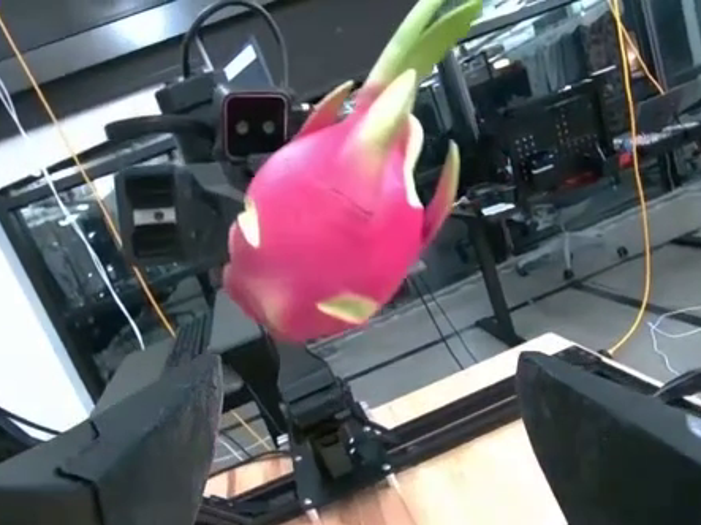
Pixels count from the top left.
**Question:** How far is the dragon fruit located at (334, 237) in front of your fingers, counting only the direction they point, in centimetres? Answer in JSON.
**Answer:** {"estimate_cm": 12.3}

